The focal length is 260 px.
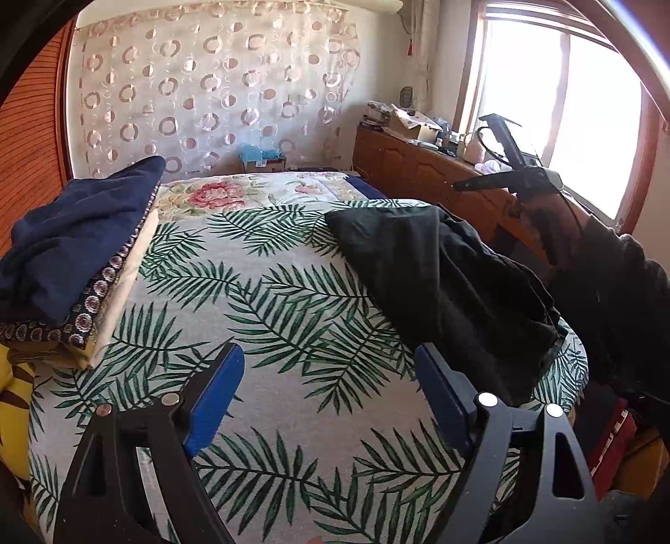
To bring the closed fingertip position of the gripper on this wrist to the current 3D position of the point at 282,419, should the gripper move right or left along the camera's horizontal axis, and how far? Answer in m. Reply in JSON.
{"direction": "left", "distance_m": 0.033}

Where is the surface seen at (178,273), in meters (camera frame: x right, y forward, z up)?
(-0.170, 0.257, 0.010)

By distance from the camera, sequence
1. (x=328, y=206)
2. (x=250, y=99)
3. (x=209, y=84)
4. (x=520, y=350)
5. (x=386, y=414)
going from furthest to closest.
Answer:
(x=250, y=99)
(x=209, y=84)
(x=328, y=206)
(x=520, y=350)
(x=386, y=414)

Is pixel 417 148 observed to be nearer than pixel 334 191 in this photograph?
No

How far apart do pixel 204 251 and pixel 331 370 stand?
0.21 metres

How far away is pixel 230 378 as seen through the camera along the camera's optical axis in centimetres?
9.4

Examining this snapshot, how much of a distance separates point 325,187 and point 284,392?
47.86 inches

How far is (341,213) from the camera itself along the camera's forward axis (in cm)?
36.0

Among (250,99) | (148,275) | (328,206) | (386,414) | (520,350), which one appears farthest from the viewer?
(250,99)

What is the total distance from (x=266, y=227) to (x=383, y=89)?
220.0cm

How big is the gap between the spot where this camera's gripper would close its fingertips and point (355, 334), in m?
0.10

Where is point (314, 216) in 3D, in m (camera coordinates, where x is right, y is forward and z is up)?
(-0.023, 0.391, 0.101)

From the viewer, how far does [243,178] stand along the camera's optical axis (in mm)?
1220

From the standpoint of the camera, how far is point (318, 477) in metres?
0.13

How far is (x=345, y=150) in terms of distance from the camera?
2.03m

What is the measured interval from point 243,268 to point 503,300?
31.0 centimetres

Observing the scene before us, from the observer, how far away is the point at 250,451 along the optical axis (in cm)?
13.9

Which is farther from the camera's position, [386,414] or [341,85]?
[341,85]

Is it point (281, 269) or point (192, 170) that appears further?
point (192, 170)

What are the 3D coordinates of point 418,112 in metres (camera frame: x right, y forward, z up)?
(0.710, 1.643, 1.336)

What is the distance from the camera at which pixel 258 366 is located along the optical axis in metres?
0.19

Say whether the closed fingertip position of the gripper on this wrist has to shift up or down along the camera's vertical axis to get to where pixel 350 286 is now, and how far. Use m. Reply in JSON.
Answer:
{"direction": "up", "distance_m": 0.030}

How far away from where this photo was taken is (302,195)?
3.720ft

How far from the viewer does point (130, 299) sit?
0.21 m

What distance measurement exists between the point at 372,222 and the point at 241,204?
816 millimetres

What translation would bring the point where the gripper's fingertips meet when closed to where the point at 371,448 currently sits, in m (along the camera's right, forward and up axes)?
(0.030, 0.021, -0.081)

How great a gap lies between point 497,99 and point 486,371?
1947 mm
